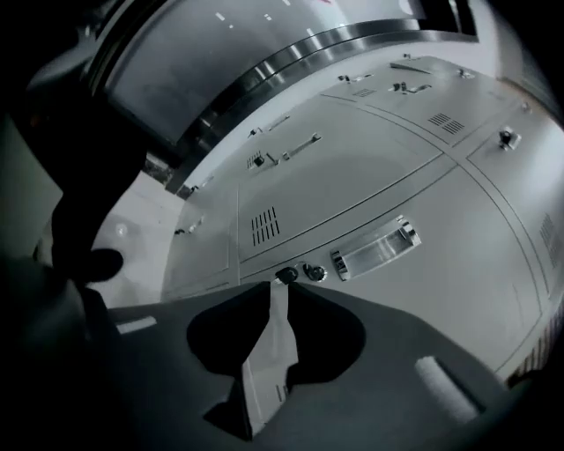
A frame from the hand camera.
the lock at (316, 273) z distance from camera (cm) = 16
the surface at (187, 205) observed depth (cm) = 63
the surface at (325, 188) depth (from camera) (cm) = 21
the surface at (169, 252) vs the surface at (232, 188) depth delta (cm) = 10
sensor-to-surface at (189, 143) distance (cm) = 57
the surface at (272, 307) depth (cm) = 17
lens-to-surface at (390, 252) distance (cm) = 12
